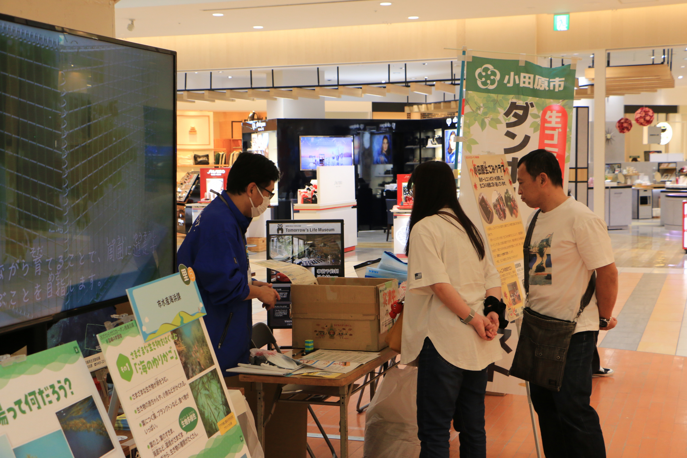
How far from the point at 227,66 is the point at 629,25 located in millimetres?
6531

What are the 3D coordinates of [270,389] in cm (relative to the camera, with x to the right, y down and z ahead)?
(-33, 72, 273)

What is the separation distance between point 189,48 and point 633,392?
9.45 m

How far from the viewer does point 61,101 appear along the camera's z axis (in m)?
1.57

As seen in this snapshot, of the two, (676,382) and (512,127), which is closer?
(512,127)

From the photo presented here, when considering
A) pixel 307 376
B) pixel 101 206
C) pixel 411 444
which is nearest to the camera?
pixel 101 206

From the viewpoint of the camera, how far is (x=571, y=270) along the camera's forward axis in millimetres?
2525

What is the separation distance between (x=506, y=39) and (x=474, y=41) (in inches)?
18.6

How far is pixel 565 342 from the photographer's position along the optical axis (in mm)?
2486

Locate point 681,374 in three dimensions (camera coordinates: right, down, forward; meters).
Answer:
(2.56, 1.10, 4.62)

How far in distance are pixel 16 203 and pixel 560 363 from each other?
206 cm

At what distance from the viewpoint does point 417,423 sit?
2572 millimetres

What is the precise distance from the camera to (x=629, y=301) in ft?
23.5

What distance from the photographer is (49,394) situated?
124 centimetres

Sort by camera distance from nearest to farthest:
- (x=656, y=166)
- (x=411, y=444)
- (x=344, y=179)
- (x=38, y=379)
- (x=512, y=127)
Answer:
(x=38, y=379), (x=411, y=444), (x=512, y=127), (x=344, y=179), (x=656, y=166)

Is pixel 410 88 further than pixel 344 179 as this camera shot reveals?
Yes

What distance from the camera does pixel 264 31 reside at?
1036 cm

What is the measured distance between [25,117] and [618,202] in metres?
15.3

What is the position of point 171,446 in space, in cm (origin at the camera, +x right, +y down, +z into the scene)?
(-42, 53, 147)

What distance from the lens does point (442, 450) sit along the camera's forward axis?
7.63 feet

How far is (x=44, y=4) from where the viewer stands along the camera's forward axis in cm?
228

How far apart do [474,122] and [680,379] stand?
8.61 ft

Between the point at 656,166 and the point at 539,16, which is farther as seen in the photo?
the point at 656,166
